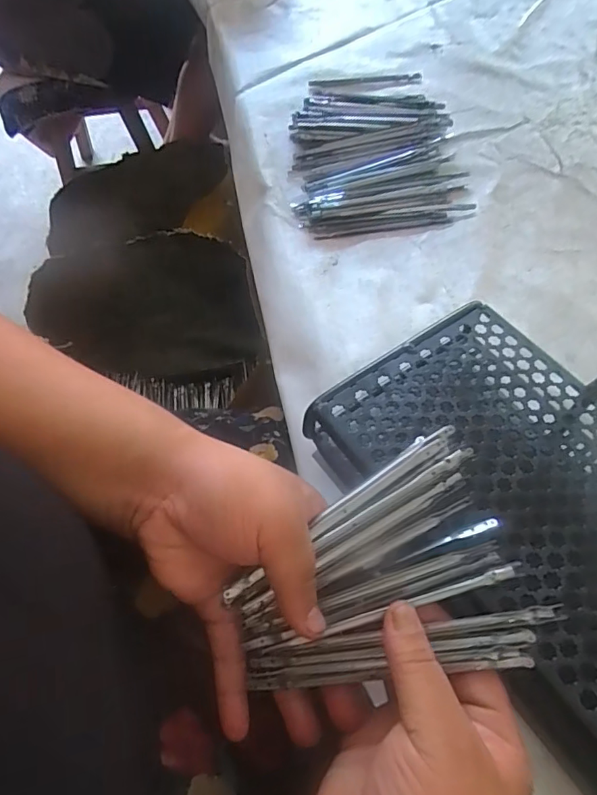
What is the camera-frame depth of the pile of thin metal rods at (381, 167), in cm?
53.4
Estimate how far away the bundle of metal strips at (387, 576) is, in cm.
24.6
